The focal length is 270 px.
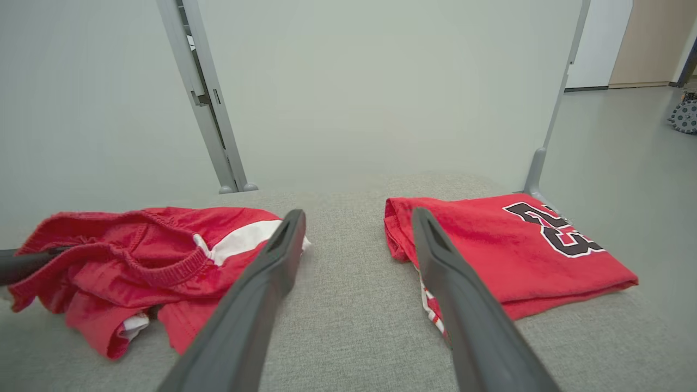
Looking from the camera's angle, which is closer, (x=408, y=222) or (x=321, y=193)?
(x=408, y=222)

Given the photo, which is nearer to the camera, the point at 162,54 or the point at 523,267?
the point at 523,267

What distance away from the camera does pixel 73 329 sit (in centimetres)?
23.4

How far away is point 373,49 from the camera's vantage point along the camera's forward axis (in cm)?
65.1

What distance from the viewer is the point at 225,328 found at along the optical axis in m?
0.061

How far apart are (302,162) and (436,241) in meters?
0.706

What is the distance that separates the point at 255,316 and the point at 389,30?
719 millimetres

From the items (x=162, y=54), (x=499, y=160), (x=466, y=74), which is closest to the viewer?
(x=162, y=54)

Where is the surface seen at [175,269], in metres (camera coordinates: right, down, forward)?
(-0.146, 0.063, 0.225)

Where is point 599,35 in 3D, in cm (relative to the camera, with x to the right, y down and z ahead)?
(232.1, -148.5, 236.4)

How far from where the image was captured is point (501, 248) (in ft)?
0.908

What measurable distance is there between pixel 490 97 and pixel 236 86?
2.227 feet

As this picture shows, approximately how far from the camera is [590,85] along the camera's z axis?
2498 mm

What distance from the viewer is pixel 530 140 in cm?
84.2

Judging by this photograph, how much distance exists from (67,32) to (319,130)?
593 mm

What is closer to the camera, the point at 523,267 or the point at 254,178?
the point at 523,267

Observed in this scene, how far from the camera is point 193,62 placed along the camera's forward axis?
24.32 inches

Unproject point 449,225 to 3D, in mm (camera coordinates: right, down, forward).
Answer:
(110, 33, 293)

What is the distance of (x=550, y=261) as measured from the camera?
0.260 metres

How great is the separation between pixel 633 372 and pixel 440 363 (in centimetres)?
14.5

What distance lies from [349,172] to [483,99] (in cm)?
43.0

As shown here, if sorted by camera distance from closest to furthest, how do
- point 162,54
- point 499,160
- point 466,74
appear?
point 162,54, point 466,74, point 499,160

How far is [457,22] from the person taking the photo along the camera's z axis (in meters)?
0.647
